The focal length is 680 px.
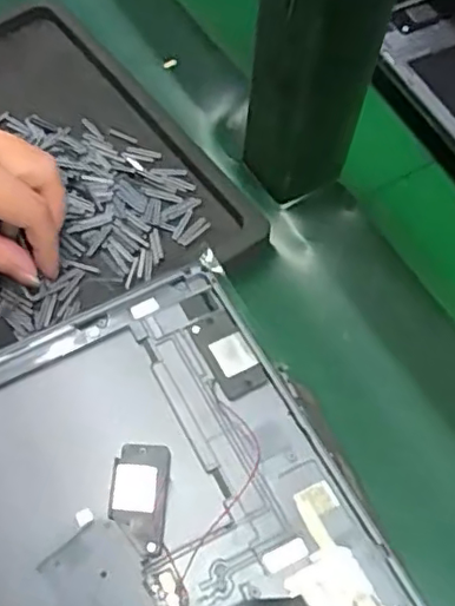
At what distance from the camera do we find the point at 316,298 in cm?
36.9

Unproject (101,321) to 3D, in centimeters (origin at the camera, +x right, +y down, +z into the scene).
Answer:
(-5.4, 0.8, 28.8)

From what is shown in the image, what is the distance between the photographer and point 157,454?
0.835 feet

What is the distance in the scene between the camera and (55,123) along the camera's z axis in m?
0.42

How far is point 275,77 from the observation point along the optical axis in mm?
330

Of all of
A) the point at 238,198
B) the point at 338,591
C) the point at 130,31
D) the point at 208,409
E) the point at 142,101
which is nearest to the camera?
the point at 338,591

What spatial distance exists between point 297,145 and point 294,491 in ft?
0.59

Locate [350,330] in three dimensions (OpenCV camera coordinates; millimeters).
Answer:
(62, 15, 360)

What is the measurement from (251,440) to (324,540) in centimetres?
4.4

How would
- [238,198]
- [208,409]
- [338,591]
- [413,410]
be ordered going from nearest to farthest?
[338,591], [208,409], [413,410], [238,198]

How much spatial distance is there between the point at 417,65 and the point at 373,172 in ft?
0.23

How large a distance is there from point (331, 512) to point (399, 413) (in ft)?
0.34

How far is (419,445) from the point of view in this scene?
33.0cm

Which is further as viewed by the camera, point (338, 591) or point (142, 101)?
point (142, 101)

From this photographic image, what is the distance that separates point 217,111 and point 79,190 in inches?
4.57

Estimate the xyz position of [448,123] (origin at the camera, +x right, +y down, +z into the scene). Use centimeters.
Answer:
(12.4, -10.2, 40.7)

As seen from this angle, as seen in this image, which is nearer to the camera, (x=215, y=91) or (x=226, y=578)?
(x=226, y=578)

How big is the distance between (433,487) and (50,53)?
348 mm

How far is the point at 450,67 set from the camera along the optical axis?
0.43m

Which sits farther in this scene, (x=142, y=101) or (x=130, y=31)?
(x=130, y=31)

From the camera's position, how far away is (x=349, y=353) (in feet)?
1.16

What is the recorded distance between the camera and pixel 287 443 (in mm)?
259

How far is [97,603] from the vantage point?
225 millimetres
